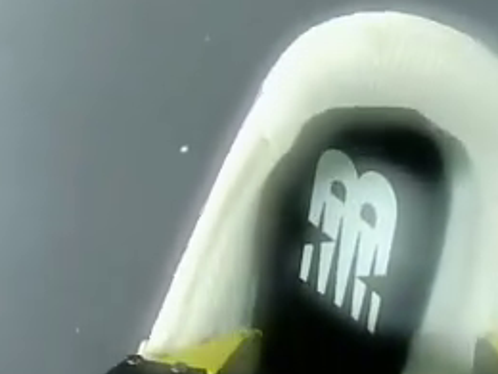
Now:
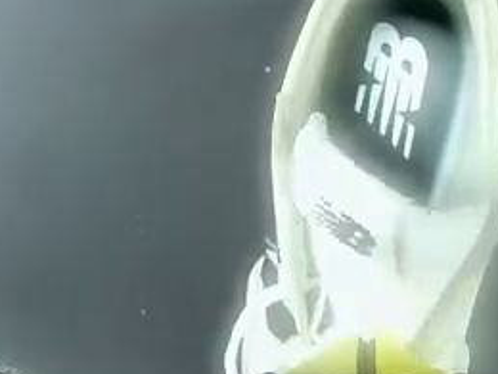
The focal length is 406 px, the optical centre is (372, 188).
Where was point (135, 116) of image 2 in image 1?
[57, 200]
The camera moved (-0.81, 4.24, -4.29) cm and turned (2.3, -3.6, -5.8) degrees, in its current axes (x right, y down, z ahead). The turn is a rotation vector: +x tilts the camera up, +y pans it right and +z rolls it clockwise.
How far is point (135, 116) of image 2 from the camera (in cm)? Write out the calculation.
In image 1: (57, 200)
Lens distortion: too large to triangulate
Depth ≈ 22.2 cm
